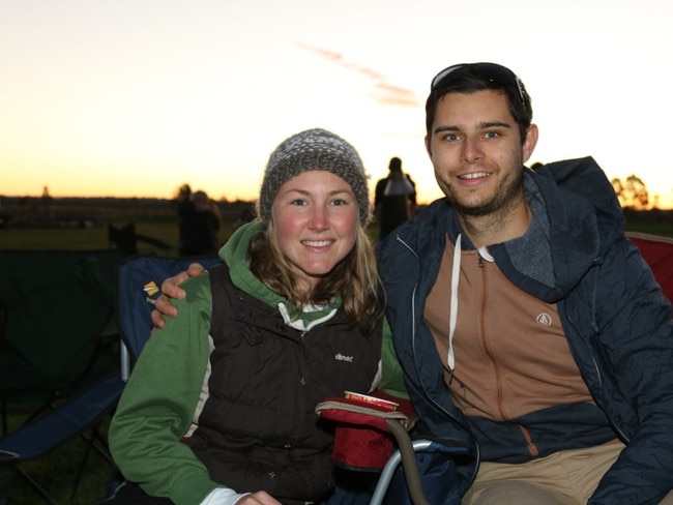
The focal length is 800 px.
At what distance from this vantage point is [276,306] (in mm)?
2365

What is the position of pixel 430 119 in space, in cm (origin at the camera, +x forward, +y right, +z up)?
(262, 31, 44)

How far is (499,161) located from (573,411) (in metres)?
0.79

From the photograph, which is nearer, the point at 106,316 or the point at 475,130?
the point at 475,130

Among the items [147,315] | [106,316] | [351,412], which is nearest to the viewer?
[351,412]

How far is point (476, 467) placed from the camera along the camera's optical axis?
2.33 metres

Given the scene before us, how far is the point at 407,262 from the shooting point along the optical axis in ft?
8.38

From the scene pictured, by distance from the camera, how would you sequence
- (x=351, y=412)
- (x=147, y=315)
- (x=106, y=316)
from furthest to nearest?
(x=106, y=316) > (x=147, y=315) > (x=351, y=412)

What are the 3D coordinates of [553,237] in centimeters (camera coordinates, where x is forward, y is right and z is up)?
(232, 63, 4)

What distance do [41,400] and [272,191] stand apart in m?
2.93

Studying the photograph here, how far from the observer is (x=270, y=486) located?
2.25 meters

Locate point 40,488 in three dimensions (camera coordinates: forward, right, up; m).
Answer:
(3.74, -1.38, -1.11)

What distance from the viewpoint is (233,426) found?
7.48ft

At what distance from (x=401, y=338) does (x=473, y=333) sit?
0.72ft

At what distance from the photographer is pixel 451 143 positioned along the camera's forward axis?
99.3 inches

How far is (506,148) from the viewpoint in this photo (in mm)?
2475

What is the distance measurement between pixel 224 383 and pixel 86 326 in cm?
305

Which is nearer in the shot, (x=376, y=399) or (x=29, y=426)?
(x=376, y=399)

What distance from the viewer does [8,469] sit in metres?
2.45

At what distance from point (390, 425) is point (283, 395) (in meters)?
0.37

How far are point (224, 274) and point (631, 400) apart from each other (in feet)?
4.00

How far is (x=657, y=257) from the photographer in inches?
103
